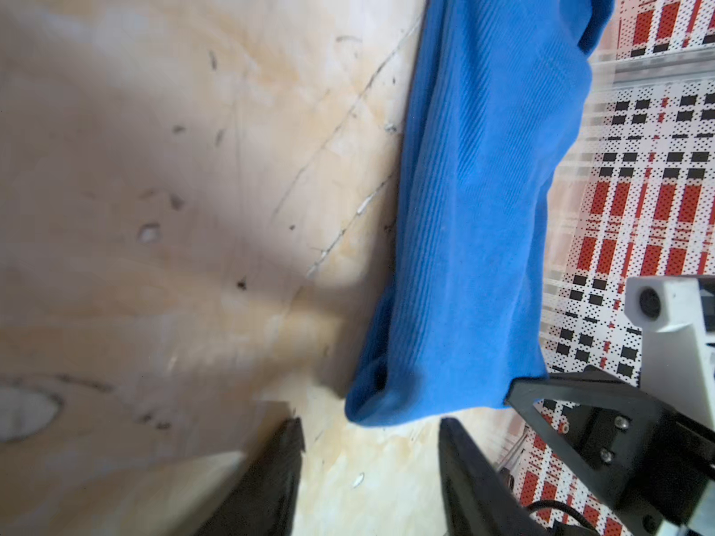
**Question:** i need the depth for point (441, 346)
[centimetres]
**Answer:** 11.8 centimetres.

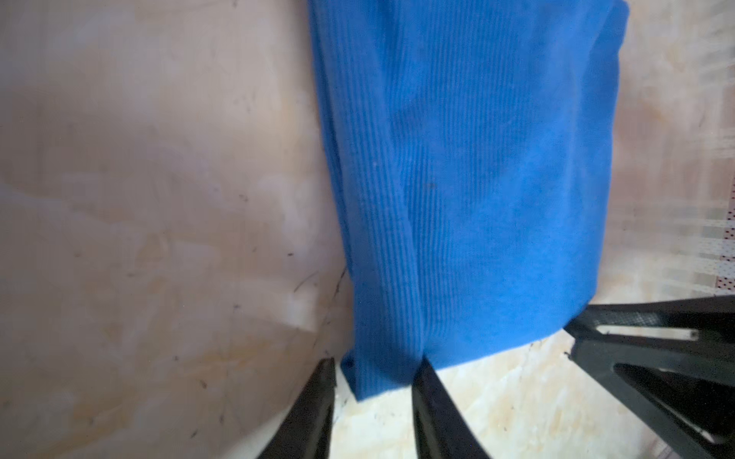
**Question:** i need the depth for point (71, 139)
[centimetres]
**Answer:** 6.3 centimetres.

